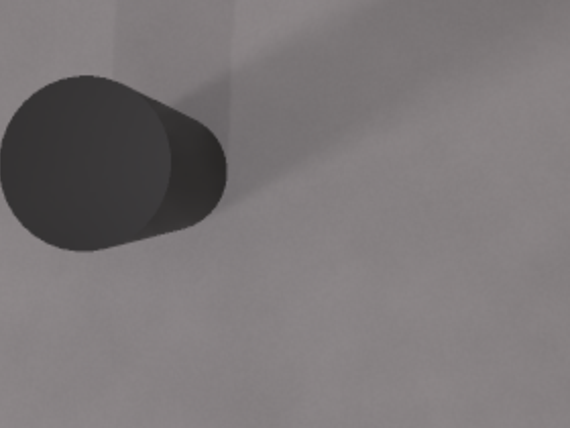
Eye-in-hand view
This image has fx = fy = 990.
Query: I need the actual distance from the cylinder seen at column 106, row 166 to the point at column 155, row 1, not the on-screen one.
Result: 0.079 m
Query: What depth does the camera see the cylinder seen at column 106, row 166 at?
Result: 0.137 m
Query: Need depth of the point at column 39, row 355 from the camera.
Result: 0.210 m
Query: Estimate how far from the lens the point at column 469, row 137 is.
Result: 0.204 m
